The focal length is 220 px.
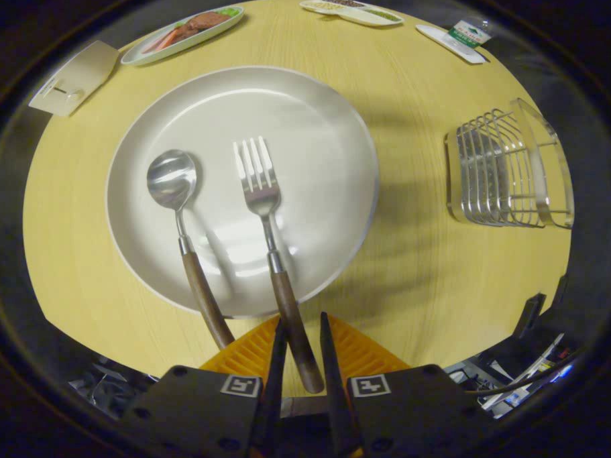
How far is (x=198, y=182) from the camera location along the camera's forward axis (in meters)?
0.15

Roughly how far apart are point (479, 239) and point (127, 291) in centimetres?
34.9

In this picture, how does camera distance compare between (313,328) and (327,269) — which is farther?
(313,328)

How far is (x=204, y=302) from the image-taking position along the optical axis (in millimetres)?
115

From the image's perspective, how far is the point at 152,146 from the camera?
13.8 cm

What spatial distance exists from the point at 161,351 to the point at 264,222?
19.5cm

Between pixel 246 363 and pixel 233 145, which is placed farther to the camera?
pixel 233 145

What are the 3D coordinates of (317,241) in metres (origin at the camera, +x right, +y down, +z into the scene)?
(0.008, 0.010, 0.146)

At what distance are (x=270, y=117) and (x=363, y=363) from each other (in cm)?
18.8

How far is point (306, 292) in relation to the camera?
0.435 ft

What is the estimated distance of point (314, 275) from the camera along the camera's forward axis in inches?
5.46

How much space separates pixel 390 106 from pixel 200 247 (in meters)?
0.21

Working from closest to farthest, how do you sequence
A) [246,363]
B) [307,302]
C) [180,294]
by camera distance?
[246,363] < [180,294] < [307,302]

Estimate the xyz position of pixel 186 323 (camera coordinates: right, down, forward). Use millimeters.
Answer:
(-107, 95, 158)

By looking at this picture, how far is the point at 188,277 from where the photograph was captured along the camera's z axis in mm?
120

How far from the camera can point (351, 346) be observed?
95mm

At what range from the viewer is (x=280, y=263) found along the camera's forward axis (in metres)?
0.13

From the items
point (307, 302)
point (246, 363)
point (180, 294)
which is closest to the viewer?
point (246, 363)

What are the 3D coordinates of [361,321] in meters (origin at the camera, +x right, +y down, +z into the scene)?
(0.046, 0.086, 0.160)

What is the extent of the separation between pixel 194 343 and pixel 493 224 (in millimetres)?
280

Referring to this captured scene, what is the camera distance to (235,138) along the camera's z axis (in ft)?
0.48

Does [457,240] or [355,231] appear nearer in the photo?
[355,231]

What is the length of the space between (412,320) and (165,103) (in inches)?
11.85
